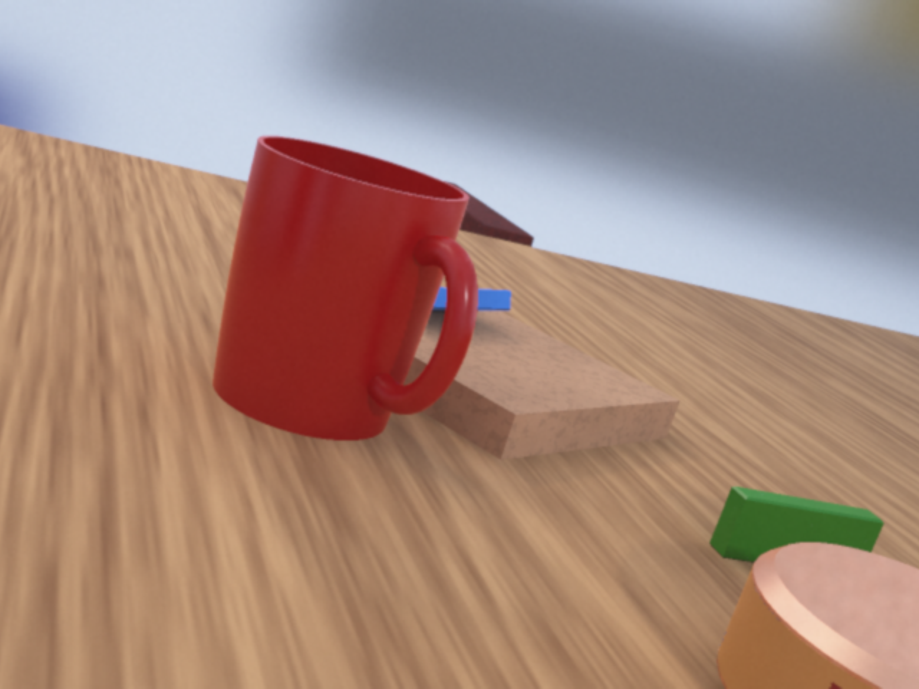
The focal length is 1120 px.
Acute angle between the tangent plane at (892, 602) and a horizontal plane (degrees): 0 degrees
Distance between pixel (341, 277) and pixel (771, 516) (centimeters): 16.5 cm
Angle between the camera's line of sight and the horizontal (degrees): 15 degrees
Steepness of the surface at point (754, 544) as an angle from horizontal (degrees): 90 degrees
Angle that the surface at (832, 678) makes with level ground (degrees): 90 degrees
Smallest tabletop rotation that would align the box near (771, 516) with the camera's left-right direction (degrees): 18 degrees
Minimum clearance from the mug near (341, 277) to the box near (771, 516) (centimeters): 10.4 cm
